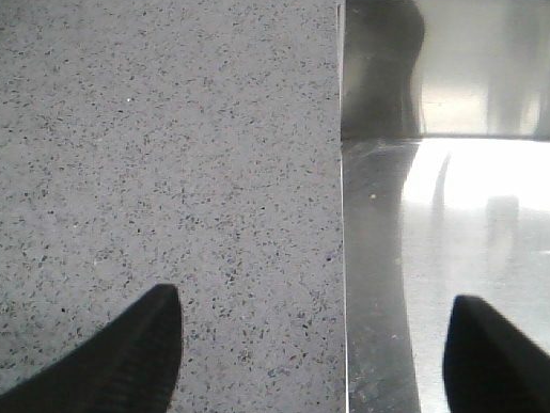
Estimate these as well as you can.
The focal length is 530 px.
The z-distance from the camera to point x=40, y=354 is 0.275 m.
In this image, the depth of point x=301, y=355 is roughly 0.269 m.
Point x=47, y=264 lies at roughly 0.296 m from the camera.
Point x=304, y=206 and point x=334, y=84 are 0.093 m apart.
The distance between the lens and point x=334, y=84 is 0.345 m.
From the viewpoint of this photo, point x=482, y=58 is 0.448 m away.
